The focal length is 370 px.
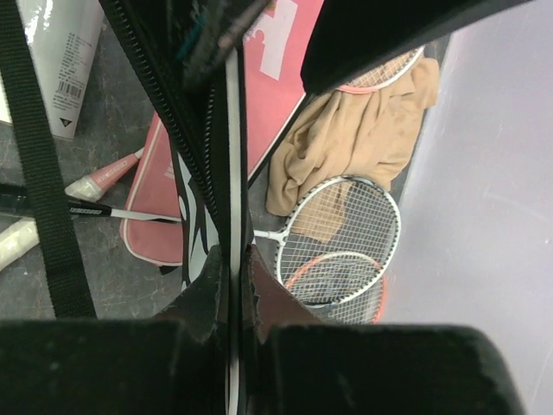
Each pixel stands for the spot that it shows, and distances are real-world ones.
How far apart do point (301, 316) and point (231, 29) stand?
2.60 inches

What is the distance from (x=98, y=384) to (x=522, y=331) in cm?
59.5

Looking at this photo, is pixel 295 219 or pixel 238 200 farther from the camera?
pixel 295 219

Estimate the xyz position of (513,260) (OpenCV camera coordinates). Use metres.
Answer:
(0.314, 0.071, 0.526)

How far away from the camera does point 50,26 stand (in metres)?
0.249

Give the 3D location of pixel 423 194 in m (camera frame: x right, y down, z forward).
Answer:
(0.240, -0.021, 0.638)

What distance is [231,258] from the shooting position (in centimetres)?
11.7

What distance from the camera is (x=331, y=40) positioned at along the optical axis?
0.134 meters

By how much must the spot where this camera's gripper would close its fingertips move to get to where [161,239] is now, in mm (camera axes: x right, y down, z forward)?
(-100, 14, 217)

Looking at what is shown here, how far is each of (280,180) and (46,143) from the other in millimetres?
300

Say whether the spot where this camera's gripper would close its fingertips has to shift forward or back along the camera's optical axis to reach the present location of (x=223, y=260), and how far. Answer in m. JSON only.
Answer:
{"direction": "back", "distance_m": 0.031}

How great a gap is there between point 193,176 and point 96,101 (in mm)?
267

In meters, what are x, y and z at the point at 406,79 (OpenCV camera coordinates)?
(0.170, -0.168, 0.509)

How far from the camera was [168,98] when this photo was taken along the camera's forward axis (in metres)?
0.110

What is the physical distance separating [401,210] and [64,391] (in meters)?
0.660

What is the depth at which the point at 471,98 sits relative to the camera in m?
0.608

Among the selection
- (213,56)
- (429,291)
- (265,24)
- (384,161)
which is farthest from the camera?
(429,291)

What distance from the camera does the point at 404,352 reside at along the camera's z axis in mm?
33

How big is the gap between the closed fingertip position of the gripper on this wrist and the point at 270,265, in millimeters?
348

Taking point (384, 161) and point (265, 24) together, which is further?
point (384, 161)

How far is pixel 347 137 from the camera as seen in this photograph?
1.523 feet

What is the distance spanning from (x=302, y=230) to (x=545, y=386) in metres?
0.343

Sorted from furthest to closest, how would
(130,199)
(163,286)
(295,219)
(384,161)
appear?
(384,161) > (295,219) > (163,286) > (130,199)

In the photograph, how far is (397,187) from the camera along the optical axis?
24.50 inches

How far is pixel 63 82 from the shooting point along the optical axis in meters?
0.259

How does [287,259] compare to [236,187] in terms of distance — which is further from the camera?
[287,259]

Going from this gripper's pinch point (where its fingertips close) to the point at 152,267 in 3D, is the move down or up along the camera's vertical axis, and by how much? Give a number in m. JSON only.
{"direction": "down", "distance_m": 0.048}
